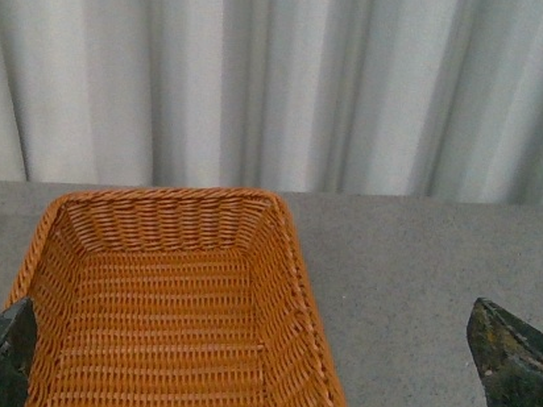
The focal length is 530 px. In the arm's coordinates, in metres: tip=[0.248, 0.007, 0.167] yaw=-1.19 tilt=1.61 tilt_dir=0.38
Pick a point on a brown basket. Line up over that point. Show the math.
Brown basket: pixel (185, 383)
Spot straight below the gripper: below the picture
Error right in the picture ≈ -0.024 m
Error up in the picture ≈ 0.212 m
Picture right, in the arm's axes = (cos(yaw), sin(yaw)) = (cos(-1.19), sin(-1.19)) = (0.372, -0.928)
Picture up, in the arm's axes = (-sin(yaw), cos(yaw)) = (0.928, 0.372)
Move = error right × picture right + error up × picture up = -0.024 × (0.372, -0.928) + 0.212 × (0.928, 0.372) = (0.188, 0.101) m
Goal = tip + move = (0.248, 0.007) + (0.188, 0.101) = (0.436, 0.108) m
Length of the move = √(0.188² + 0.101²) = 0.213 m
Lined up before the move (within 0.02 m)? 0.213 ≥ 0.02, so no
